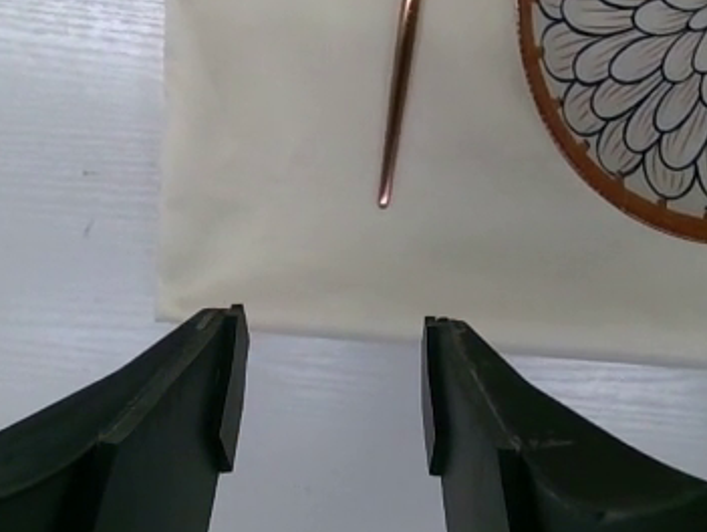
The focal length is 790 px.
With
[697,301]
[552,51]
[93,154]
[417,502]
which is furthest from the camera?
[417,502]

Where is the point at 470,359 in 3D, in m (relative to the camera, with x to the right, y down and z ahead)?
(0.017, 0.014, 0.118)

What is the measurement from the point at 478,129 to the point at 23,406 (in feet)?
0.824

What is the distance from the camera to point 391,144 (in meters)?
0.341

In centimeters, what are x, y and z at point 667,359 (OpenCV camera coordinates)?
(15.2, 4.5, 38.2)

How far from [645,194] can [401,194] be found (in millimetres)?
102

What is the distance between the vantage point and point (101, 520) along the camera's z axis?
0.081 meters

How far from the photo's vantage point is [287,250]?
358 mm

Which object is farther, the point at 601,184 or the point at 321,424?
the point at 321,424

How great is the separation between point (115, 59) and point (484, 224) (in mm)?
174

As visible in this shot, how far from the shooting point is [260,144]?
34.2 centimetres

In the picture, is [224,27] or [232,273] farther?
[232,273]

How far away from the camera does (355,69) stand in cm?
33.2

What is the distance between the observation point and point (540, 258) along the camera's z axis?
1.179ft

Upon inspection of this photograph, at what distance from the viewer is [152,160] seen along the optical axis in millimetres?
346

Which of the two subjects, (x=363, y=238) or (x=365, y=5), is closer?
(x=365, y=5)

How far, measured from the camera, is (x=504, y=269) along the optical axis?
0.361m

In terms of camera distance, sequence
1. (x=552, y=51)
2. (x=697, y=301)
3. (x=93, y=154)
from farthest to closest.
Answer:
(x=697, y=301) > (x=93, y=154) > (x=552, y=51)

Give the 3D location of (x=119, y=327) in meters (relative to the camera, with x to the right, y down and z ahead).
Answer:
(-0.109, 0.028, 0.371)

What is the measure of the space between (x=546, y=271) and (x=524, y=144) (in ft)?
0.197

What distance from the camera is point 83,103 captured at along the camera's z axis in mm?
337

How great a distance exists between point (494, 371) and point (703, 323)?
303mm

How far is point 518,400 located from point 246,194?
0.863ft
